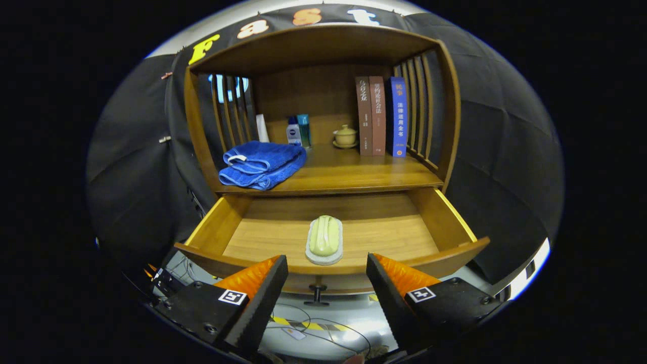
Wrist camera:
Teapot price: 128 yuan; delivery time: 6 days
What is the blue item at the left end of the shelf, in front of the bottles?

It is a folded blue towel or cloth.

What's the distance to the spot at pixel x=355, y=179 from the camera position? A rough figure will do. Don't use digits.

Thirty-four centimetres.

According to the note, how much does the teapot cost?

The teapot costs 128 yuan.

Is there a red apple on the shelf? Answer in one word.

No

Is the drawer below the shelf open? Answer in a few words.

Yes, it is open.

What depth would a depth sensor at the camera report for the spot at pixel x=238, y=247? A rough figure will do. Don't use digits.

Thirty-two centimetres.

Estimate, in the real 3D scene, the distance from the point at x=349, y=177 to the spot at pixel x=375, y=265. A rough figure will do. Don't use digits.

Twenty-six centimetres.

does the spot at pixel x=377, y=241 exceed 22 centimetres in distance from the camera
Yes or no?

Yes.

